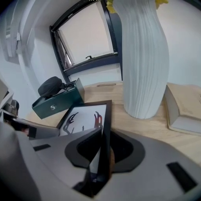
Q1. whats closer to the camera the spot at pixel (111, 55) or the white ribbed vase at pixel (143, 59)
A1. white ribbed vase at pixel (143, 59)

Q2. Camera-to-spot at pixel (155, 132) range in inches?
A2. 2.9

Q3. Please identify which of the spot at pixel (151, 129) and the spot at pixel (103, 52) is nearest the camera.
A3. spot at pixel (151, 129)

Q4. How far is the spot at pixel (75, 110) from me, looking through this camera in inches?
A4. 6.9

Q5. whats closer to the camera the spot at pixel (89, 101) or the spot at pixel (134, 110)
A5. spot at pixel (134, 110)

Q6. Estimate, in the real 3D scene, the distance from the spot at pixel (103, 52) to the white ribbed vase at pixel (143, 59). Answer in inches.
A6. 31.0

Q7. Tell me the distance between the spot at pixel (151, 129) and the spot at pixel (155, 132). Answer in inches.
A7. 0.4

